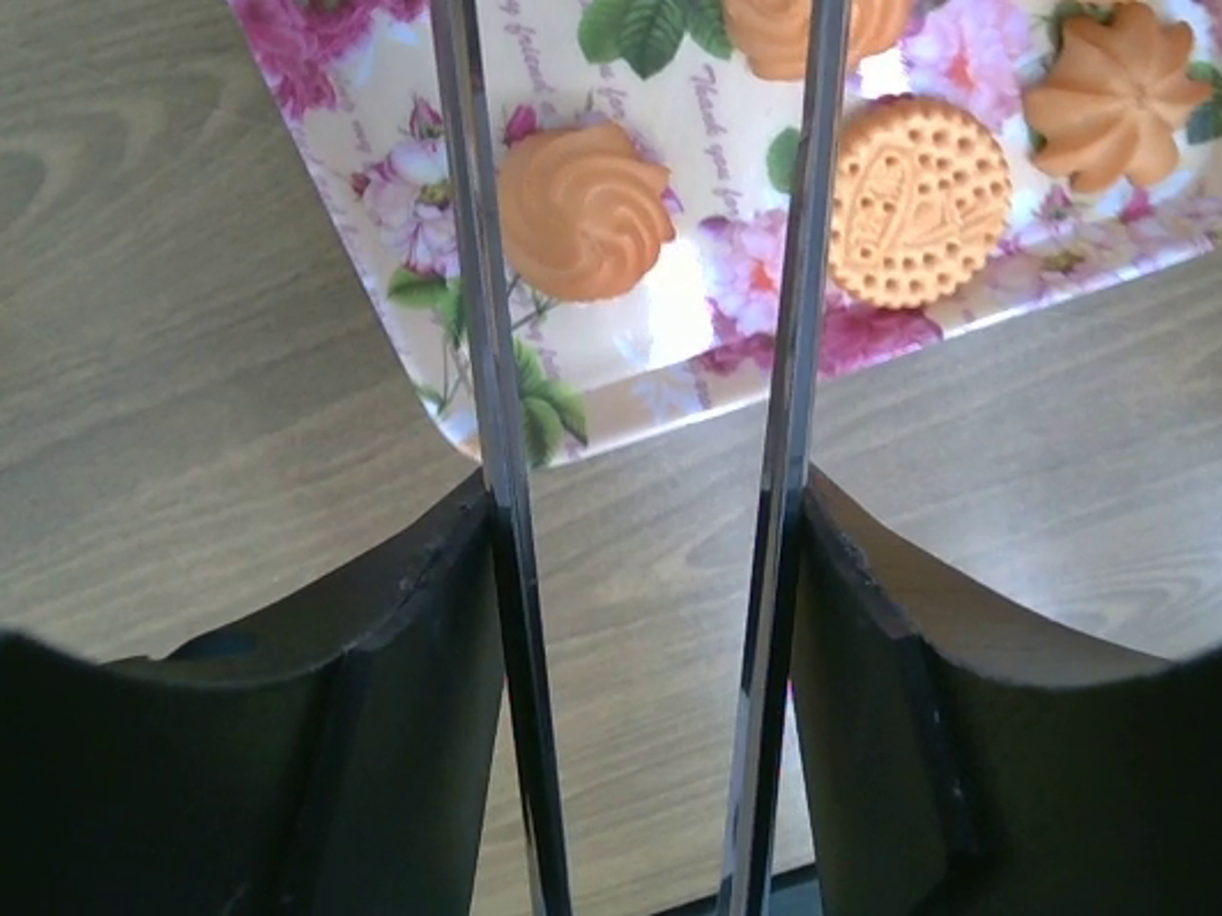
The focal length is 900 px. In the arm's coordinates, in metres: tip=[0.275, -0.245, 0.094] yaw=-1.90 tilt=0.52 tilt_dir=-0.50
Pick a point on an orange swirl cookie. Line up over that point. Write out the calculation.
Orange swirl cookie: pixel (583, 212)
Where the gripper would land: (617, 325)
Gap right in the picture ≈ -0.008 m
Gap up in the picture ≈ 0.032 m
Picture right, in the arm's axes = (cos(yaw), sin(yaw)) = (cos(-1.90), sin(-1.90)) = (-0.323, -0.946)
Picture up, in the arm's axes = (-sin(yaw), cos(yaw)) = (0.946, -0.323)
Move = gap right · picture right + gap up · picture up = -0.008 · (-0.323, -0.946) + 0.032 · (0.946, -0.323) = (0.033, -0.003) m
Target = tip + move = (0.275, -0.245) + (0.033, -0.003) = (0.308, -0.248) m
Distance to move = √(0.033² + (-0.003)²) = 0.033 m
Already lined up (within 0.02 m)? 0.033 ≥ 0.02, so no
